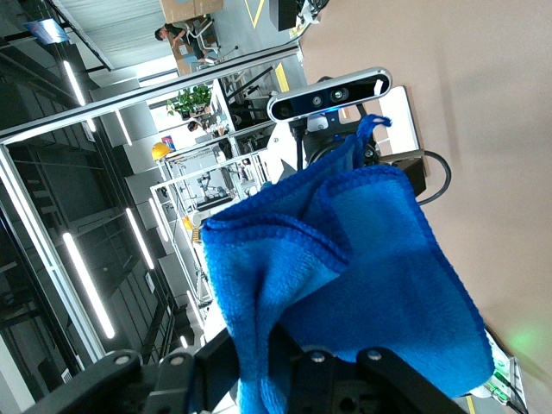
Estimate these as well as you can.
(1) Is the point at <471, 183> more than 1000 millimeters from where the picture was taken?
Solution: no
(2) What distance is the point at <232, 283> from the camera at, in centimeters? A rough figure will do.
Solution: 13 centimeters
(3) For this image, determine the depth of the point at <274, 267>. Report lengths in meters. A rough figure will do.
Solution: 0.13 meters
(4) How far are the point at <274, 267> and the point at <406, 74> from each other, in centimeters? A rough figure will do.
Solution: 81 centimeters
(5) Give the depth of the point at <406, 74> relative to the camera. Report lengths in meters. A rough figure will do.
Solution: 0.79 meters
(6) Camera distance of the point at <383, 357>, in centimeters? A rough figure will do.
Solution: 10 centimeters
